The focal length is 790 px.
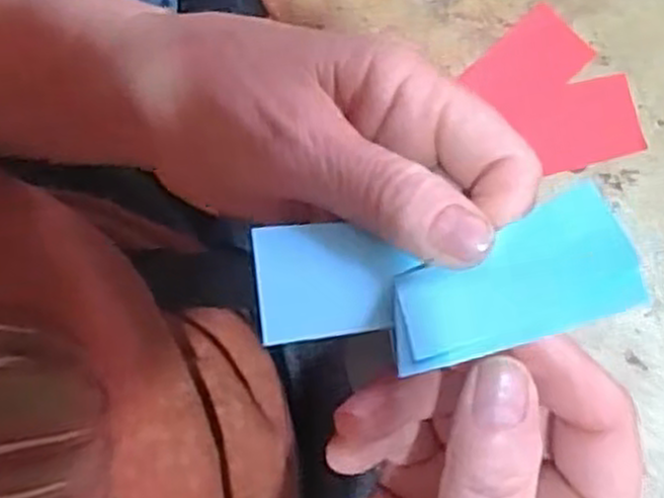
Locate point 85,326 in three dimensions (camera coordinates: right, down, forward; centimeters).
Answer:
(-8.7, 2.5, 32.5)

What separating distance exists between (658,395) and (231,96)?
17.6 centimetres

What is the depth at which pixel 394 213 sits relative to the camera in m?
0.204

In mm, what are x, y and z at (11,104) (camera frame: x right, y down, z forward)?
(-101, -49, 277)

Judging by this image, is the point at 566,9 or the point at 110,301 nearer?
the point at 566,9

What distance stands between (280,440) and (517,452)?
8.79 inches

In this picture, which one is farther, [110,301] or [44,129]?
[110,301]

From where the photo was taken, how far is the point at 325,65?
0.705 ft

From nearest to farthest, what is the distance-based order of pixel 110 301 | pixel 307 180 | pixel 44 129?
1. pixel 307 180
2. pixel 44 129
3. pixel 110 301

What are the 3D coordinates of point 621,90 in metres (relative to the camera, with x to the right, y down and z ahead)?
(0.107, -0.058, 0.275)

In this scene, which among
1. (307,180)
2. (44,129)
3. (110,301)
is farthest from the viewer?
(110,301)

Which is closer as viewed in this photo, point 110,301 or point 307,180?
point 307,180

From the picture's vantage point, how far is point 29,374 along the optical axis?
0.964ft

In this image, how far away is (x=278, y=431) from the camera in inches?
15.79

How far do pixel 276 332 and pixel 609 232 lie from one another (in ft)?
0.278

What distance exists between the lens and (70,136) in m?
0.276

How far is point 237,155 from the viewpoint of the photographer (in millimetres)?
211

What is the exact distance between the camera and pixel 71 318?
0.320 m

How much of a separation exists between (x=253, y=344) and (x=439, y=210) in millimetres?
230

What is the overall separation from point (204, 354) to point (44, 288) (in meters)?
0.097

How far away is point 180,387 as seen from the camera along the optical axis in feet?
1.155

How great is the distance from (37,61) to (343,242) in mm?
114

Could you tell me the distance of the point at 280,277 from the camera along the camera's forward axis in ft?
0.687
